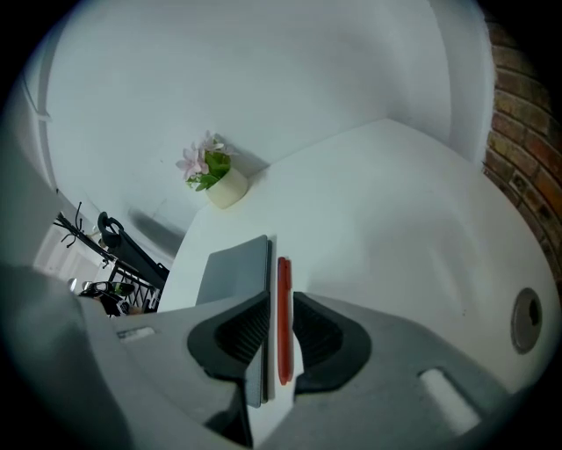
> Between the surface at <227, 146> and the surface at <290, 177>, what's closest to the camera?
The surface at <290, 177>
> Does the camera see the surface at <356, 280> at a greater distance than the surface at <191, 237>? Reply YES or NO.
NO
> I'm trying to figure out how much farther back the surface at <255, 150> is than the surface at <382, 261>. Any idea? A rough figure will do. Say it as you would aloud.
Twenty-seven centimetres
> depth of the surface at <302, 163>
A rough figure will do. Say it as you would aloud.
Thirty-three centimetres
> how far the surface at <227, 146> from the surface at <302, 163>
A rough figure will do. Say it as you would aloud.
Twenty-five centimetres
